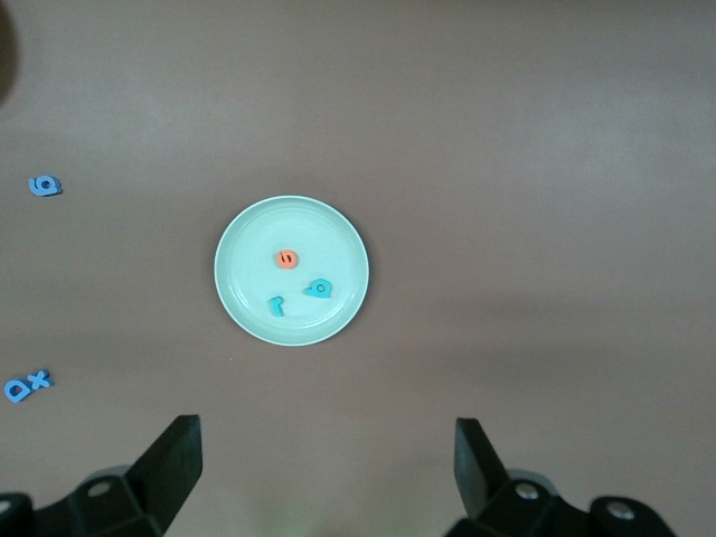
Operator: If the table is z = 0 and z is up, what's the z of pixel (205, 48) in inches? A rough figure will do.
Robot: 0
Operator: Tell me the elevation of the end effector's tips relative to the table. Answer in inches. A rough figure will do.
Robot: 17
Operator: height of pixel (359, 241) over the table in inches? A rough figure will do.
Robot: 1
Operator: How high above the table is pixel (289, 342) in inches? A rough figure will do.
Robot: 1
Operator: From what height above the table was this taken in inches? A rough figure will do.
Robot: 23
